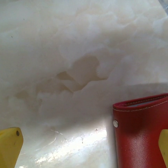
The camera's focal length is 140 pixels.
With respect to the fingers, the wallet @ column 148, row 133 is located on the right.
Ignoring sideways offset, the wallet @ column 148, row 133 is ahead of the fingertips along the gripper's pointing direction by 2 cm.
